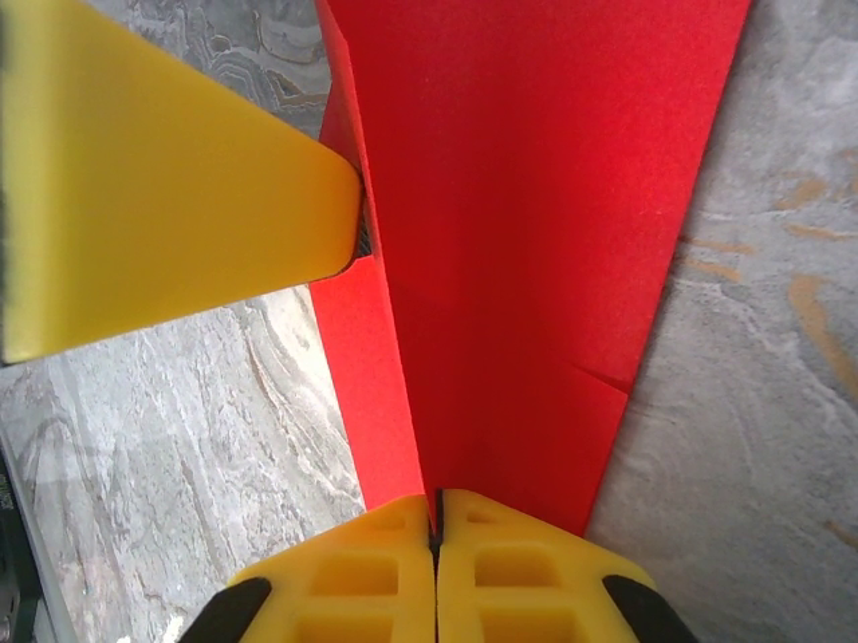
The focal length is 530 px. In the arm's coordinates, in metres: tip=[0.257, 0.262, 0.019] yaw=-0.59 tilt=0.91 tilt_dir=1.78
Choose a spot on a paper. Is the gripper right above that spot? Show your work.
Paper: pixel (523, 228)
Spot straight below the gripper: (461, 513)
Offset right in the image: about 0.017 m
Offset up in the image: about 0.051 m
Image right, in the arm's axes = (cos(yaw), sin(yaw)) = (cos(-0.59), sin(-0.59)) = (0.831, -0.556)
Image up, in the arm's axes = (-sin(yaw), cos(yaw)) = (0.556, 0.831)
Move = offset right * image right + offset up * image up = 0.017 * (0.831, -0.556) + 0.051 * (0.556, 0.831) = (0.042, 0.033) m
New position = tip + move = (0.257, 0.262) + (0.042, 0.033) = (0.299, 0.295) m
Length of the move = sqrt(0.042^2 + 0.033^2) = 0.053 m
Lined up (within 0.02 m)? 0.053 >= 0.02, so no
